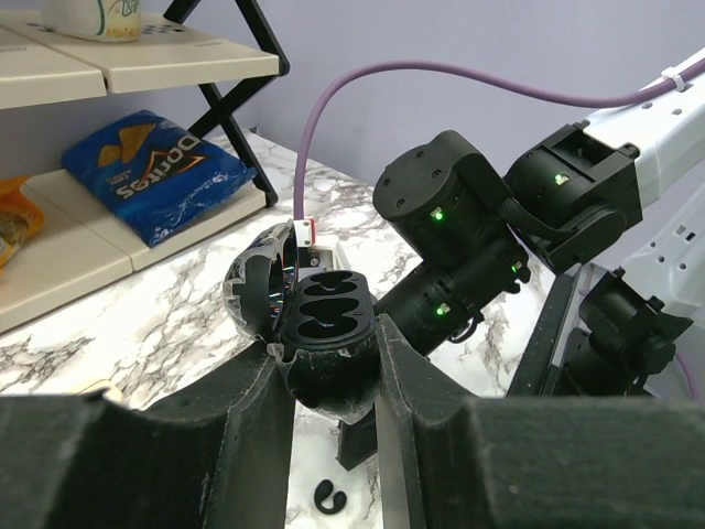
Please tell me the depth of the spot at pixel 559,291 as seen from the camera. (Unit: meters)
about 0.670 m
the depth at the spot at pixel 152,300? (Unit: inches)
about 19.4 in
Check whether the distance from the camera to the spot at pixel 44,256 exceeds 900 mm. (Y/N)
N
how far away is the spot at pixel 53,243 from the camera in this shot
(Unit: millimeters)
about 498 mm
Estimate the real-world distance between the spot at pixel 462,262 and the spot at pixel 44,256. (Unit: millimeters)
about 458 mm
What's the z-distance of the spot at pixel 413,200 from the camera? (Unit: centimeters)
about 25.5 cm
